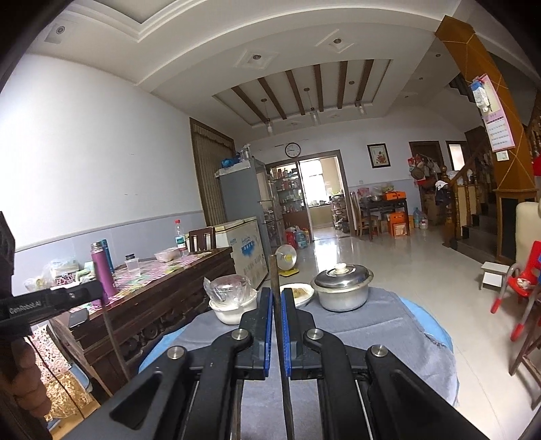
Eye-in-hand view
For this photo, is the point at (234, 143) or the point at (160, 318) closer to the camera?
The point at (160, 318)
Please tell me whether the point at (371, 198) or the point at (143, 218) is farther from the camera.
The point at (371, 198)
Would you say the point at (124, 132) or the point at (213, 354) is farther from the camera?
The point at (124, 132)
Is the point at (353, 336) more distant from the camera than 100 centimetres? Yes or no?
No
